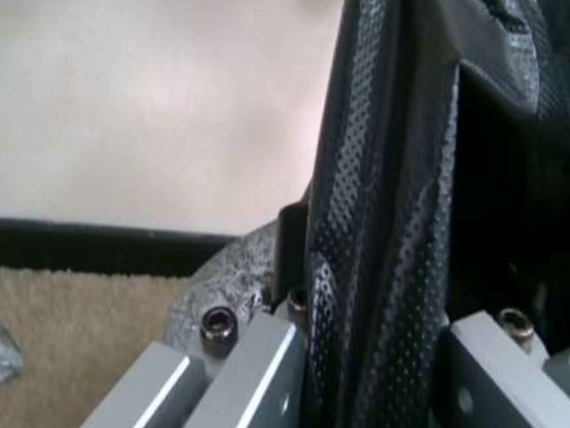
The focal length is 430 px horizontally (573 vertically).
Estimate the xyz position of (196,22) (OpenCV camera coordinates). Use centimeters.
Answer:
(-7.9, -12.9, 38.2)

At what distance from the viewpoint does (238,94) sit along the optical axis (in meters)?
0.42

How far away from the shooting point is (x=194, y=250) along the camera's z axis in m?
0.51

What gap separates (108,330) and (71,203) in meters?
0.11

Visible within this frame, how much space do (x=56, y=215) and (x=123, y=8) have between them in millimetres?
186

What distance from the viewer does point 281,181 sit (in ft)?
1.61

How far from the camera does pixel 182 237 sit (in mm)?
497

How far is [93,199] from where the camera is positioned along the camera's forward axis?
450 millimetres

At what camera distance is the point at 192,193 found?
0.47m

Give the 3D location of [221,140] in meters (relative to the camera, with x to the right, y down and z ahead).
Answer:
(-0.066, -0.057, 0.447)

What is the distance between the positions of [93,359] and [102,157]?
15.4 cm

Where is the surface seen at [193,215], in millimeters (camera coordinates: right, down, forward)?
(-103, 1, 491)

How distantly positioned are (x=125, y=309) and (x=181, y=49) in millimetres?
228

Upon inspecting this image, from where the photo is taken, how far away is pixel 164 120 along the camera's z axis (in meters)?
0.42

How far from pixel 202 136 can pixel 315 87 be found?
0.12 m

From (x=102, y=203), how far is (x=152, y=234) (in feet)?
0.19

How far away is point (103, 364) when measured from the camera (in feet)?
1.46

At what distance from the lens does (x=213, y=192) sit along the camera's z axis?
0.48 meters
